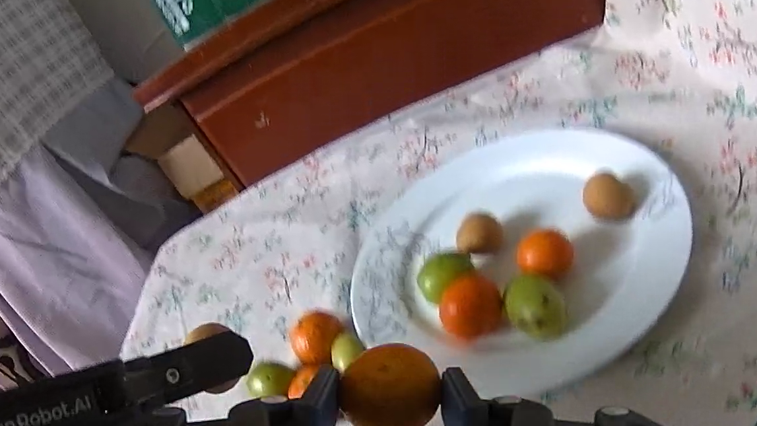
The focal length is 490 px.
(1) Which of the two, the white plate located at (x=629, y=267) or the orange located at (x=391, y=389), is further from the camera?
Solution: The farther one is the white plate.
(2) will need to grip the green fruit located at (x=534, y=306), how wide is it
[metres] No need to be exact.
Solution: Roughly 0.03 m.
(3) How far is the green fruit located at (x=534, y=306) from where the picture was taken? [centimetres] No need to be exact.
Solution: The camera is 22 cm from the green fruit located at (x=534, y=306).
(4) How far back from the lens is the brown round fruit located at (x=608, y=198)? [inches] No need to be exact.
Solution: Close to 10 in.
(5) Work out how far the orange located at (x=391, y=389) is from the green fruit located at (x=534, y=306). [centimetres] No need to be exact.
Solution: Approximately 11 cm.
